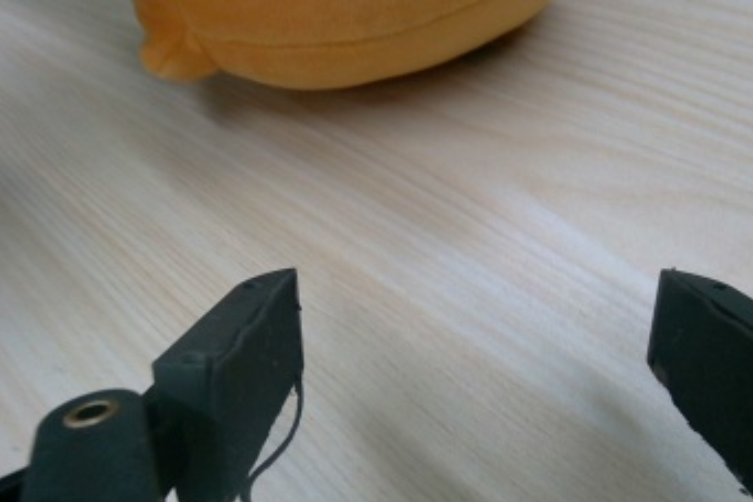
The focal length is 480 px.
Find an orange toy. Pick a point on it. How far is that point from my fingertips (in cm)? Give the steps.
Where the fingertips would meet: pixel (470, 291), depth ≈ 11.2 cm
Orange toy: pixel (304, 45), depth ≈ 13.8 cm
Forward = object depth - fingertip depth = 13.8 - 11.2 = 2.6 cm
Right of the fingertips ≈ -4.6 cm
Down from the fingertips ≈ -7.0 cm
Straight-line distance = √(forward² + right² + down²) = √(2.6² + (-4.6)² + (-7.0)²) = 8.8 cm
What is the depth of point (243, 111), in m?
0.183
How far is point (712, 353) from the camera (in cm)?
7.5
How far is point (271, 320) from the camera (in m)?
0.078
